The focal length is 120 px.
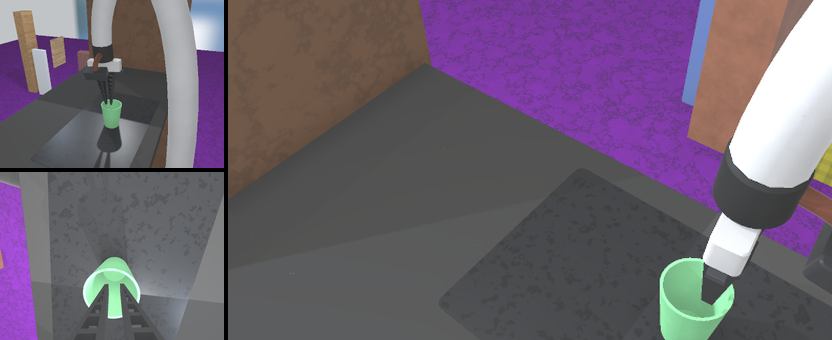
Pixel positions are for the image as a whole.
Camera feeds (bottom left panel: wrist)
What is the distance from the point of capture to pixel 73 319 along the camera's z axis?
25.2 centimetres

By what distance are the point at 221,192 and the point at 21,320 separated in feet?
6.329

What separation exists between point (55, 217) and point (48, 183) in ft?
0.158

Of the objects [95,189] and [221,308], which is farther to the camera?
[221,308]

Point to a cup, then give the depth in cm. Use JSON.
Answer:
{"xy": [113, 284], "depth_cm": 20.7}

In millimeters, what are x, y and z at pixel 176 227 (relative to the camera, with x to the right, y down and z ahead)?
(98, -43, 188)

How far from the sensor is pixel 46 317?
0.841ft

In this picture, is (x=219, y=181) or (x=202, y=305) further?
(x=202, y=305)

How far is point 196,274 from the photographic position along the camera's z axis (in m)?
0.206

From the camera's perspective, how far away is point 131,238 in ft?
0.649

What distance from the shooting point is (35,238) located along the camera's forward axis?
0.691 ft

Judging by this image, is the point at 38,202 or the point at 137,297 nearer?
the point at 137,297

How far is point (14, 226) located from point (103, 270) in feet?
4.451

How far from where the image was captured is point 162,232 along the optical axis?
191 mm

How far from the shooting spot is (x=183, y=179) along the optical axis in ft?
0.559

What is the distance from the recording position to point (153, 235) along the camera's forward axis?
0.194m

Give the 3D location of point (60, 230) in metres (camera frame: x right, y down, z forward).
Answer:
(-0.085, -0.042, 0.203)

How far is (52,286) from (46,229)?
106 millimetres
